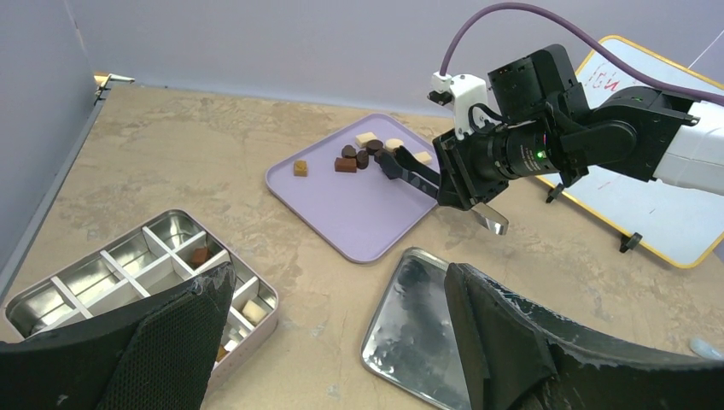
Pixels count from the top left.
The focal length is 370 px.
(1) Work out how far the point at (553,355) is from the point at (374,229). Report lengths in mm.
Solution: 471
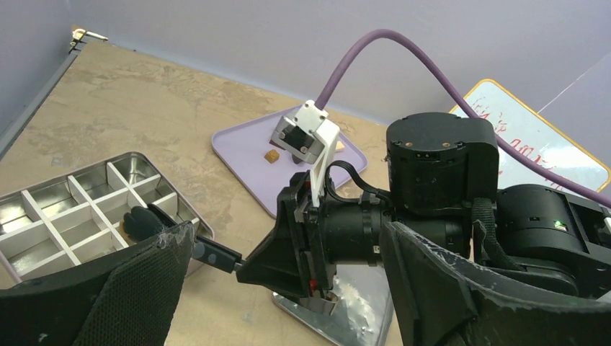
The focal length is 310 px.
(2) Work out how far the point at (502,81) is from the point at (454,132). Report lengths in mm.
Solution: 788
